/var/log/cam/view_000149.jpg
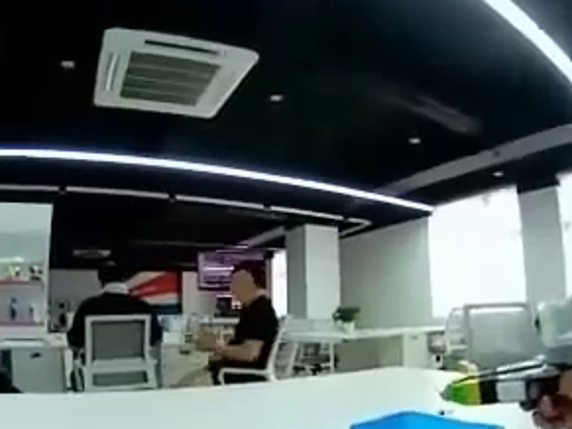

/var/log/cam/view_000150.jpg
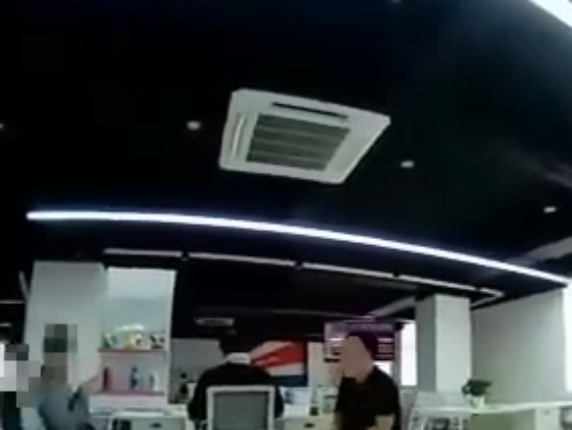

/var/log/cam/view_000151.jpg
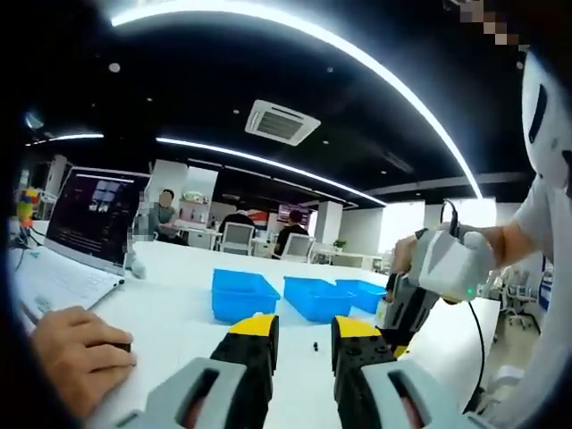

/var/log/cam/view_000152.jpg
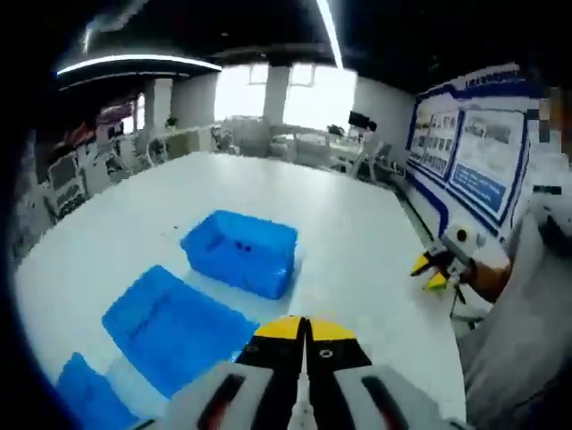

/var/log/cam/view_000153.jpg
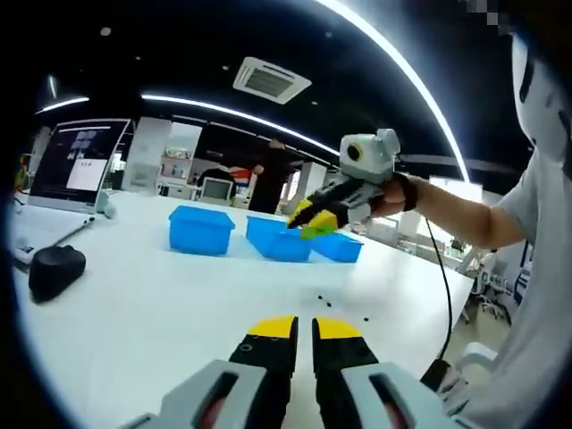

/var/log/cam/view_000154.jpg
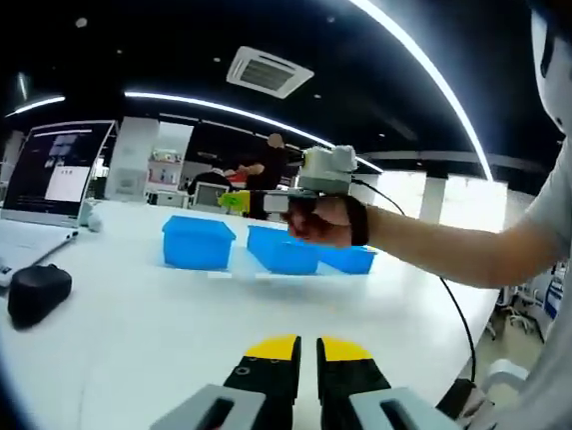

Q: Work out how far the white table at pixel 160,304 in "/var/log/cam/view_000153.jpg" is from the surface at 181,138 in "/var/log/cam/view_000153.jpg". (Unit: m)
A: 4.26
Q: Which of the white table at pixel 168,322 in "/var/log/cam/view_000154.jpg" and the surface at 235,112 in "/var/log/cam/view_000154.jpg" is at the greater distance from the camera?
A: surface at 235,112 in "/var/log/cam/view_000154.jpg"
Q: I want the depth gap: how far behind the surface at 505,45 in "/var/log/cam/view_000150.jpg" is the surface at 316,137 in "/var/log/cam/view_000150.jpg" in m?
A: 0.70
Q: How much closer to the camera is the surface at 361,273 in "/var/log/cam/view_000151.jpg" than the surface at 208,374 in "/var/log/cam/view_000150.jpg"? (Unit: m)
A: 1.43
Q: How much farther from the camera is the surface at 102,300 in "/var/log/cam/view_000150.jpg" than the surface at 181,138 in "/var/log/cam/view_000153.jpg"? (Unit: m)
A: 1.01
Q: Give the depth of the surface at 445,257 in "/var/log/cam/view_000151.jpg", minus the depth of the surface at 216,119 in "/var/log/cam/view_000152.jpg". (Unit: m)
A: -3.84
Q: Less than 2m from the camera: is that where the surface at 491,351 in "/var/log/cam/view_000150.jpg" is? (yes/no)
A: no
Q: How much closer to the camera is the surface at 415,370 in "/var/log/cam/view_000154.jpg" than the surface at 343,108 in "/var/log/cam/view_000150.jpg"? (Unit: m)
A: 2.34
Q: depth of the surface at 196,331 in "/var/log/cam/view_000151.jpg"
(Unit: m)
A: 0.22
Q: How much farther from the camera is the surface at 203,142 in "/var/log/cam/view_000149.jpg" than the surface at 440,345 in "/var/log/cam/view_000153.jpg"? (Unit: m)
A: 3.69
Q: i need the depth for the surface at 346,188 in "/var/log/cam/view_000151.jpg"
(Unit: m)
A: 4.63
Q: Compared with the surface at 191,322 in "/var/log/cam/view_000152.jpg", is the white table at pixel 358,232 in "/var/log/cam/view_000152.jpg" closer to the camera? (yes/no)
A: no
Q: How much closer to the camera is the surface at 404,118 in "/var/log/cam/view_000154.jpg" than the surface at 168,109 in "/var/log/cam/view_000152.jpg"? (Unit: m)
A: 1.06
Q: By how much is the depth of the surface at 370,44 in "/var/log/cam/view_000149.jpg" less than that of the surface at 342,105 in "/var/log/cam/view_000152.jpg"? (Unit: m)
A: 0.92
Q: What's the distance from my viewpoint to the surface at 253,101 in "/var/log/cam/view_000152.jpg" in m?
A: 3.72
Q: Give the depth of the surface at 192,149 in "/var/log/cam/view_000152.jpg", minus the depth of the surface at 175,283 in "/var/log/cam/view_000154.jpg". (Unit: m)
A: 2.96
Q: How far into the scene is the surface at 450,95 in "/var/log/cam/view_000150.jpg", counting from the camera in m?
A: 2.47
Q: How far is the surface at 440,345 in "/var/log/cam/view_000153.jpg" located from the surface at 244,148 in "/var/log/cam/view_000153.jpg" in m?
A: 5.46
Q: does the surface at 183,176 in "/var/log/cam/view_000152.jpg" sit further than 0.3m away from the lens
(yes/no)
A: yes
